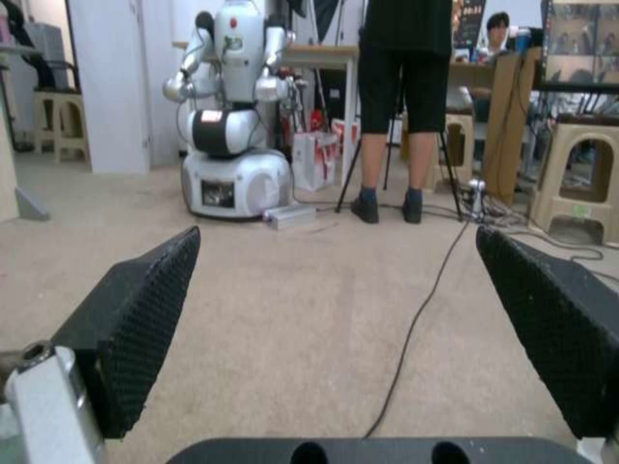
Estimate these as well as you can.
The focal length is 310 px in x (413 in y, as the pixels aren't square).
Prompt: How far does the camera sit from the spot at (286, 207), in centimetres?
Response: approximately 158.3 centimetres

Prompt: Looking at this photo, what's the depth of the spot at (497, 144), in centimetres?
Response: approximately 215.3 centimetres

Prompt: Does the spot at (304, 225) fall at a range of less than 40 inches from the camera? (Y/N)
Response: N

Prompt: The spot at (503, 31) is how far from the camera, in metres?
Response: approximately 2.835 metres

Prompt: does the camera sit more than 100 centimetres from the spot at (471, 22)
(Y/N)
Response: Y

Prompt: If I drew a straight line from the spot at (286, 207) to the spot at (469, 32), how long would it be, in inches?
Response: approximately 74.1 inches

